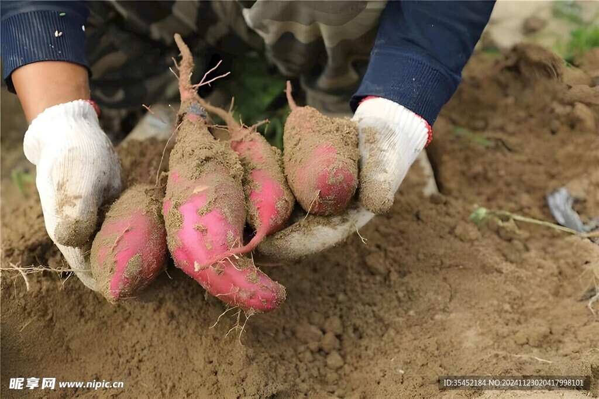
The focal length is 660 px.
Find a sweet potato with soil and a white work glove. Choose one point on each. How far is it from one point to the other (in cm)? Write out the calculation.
Sweet potato with soil: pixel (210, 207), depth ≈ 58.7 cm
White work glove: pixel (71, 174), depth ≈ 61.7 cm
Difference across the image ≈ 13.7 cm
Depth difference = 61.7 - 58.7 = 3.0 cm
Total distance = √(difference across the image² + depth difference²) = √(13.7² + 3.0²) = 14.0 cm
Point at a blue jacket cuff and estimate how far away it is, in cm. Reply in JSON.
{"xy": [406, 83], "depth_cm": 68.1}
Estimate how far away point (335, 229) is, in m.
0.656
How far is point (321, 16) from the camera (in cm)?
78.7
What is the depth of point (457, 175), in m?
0.917
